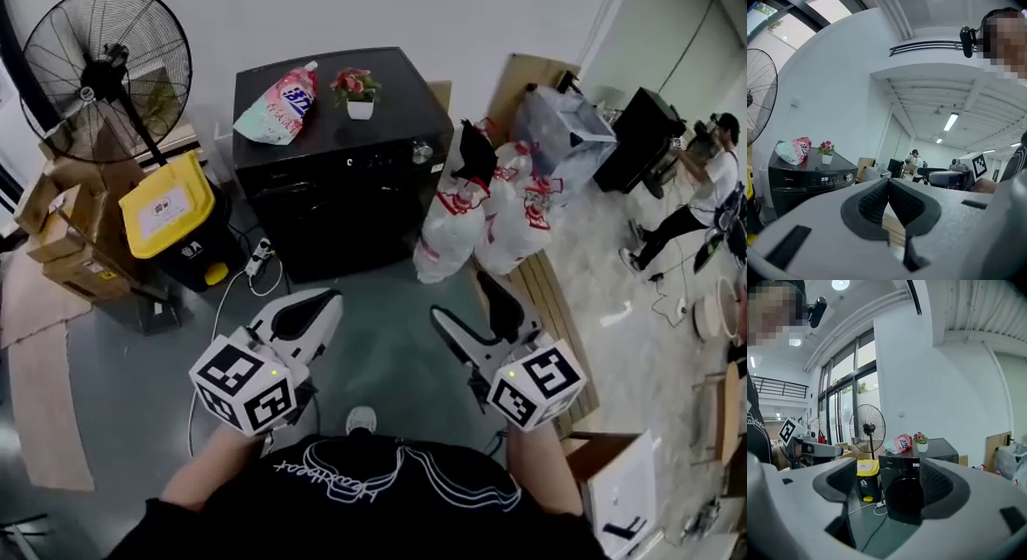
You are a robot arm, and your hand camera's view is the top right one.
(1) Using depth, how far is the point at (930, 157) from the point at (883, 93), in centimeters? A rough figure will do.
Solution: ~499 centimeters
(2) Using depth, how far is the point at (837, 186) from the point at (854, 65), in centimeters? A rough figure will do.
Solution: ~171 centimeters
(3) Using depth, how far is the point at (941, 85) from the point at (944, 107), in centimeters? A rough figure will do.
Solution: ~75 centimeters
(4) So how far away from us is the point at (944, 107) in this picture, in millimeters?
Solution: It's roughly 1992 millimeters from the lens.
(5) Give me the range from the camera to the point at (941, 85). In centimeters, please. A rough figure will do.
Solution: Maybe 144 centimeters.
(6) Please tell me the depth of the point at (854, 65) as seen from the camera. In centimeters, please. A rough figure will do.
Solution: Approximately 106 centimeters.
